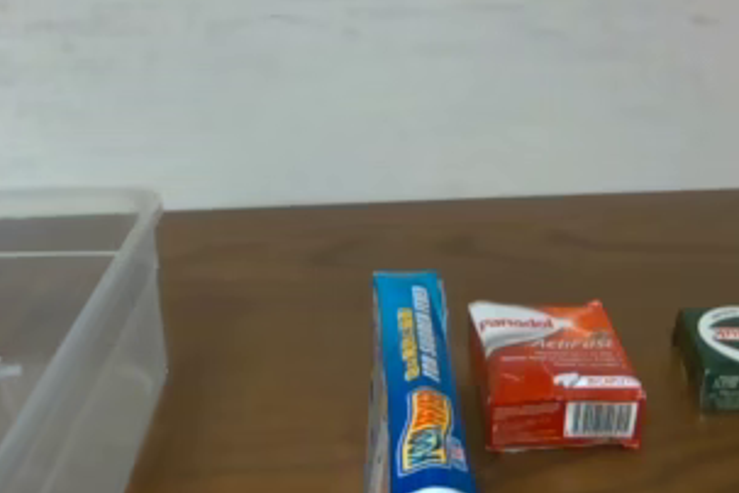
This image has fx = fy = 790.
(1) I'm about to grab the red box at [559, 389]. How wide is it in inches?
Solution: 2.7 inches
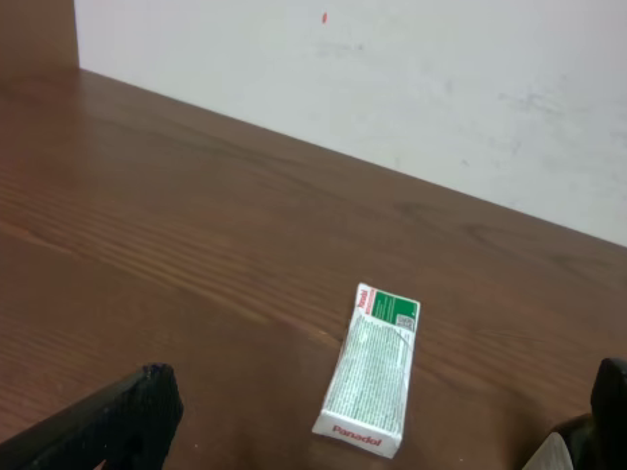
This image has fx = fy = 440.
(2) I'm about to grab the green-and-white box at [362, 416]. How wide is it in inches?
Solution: 1.8 inches
